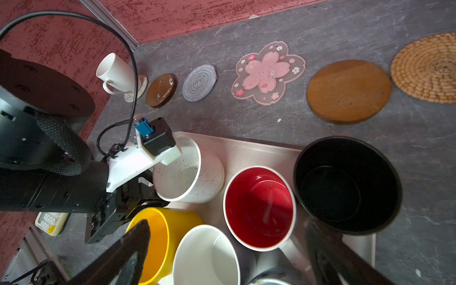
Where is the brown coaster @ (349, 89) left-right relative to the gripper fingers, and how far? Use centimeters.
right by 19.5
Is the grey woven round @ (201, 78) located on the left relative to the gripper in this image? Reply YES or NO.
YES.
Determine, in the wrist camera frame, whether the TCP must shift up or down to point straight at the brown coaster @ (349, 89).
up
how much further forward from the fingertips to the grey woven round @ (201, 78)
Use centimeters. Number only.
38.3
